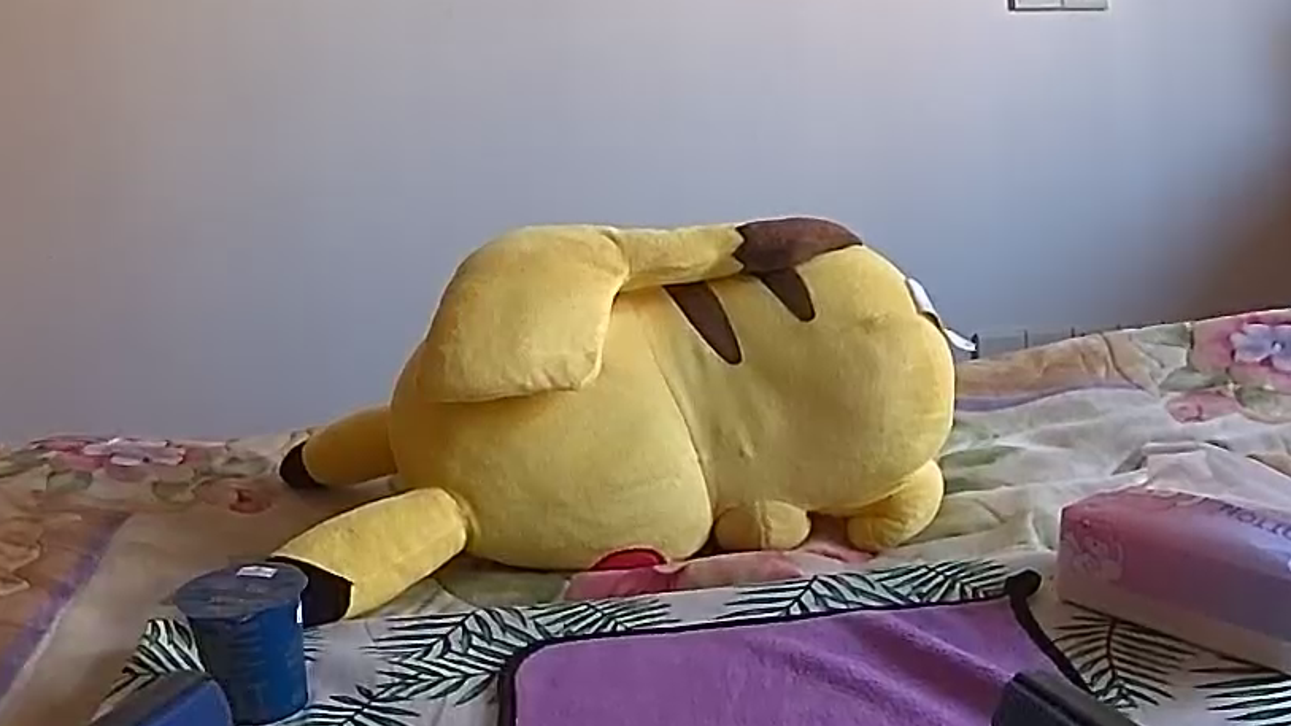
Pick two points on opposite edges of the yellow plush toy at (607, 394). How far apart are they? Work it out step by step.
Actual size ≈ 21.3 cm
Edges: (586, 227), (628, 550)
Size in the image = √((628 − 586)² + (550 − 227)²) = 326 px
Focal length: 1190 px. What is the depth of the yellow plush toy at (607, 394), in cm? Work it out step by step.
Depth = focal length × actual size / size in the image = 1190 × 21.3 / 326 = 77.8 cm
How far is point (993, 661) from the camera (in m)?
0.55
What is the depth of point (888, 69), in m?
1.71
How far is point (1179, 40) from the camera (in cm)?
169.1
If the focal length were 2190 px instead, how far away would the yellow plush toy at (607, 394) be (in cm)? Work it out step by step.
Depth = focal length × actual size / size in the image = 2190 × 21.3 / 326 = 143.1 cm
